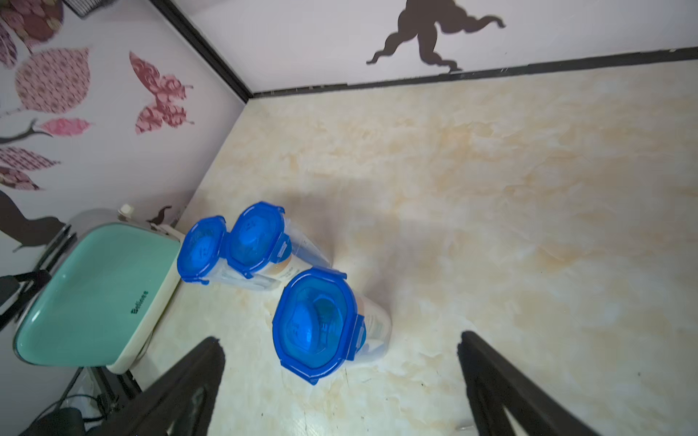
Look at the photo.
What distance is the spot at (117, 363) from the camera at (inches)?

19.0in.

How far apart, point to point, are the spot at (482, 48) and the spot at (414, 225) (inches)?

12.3in.

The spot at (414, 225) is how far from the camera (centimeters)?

37.1cm.

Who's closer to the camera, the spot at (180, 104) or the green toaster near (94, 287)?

The green toaster near (94, 287).

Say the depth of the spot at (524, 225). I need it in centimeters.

30.9cm.

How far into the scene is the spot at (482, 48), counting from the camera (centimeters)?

41.9cm.

